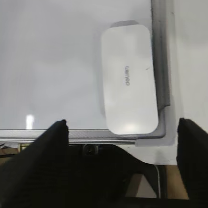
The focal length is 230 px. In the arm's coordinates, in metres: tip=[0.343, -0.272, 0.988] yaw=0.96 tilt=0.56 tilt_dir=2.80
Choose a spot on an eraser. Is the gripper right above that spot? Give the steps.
Eraser: at (128, 79)
Spot straight below the gripper: (140, 121)
Gap right in the picture ≈ -0.013 m
Gap up in the picture ≈ 0.050 m
Picture right, in the arm's axes = (cos(yaw), sin(yaw)) = (cos(0.96), sin(0.96)) = (0.574, 0.819)
Picture up, in the arm's axes = (-sin(yaw), cos(yaw)) = (-0.819, 0.574)
Move = gap right * picture right + gap up * picture up = -0.013 * (0.574, 0.819) + 0.050 * (-0.819, 0.574) = (-0.048, 0.018) m
Target = tip + move = (0.343, -0.272) + (-0.048, 0.018) = (0.295, -0.254) m
Length of the move = sqrt((-0.048)^2 + 0.018^2) = 0.051 m
Lined up (within 0.02 m)? 0.051 >= 0.02, so no
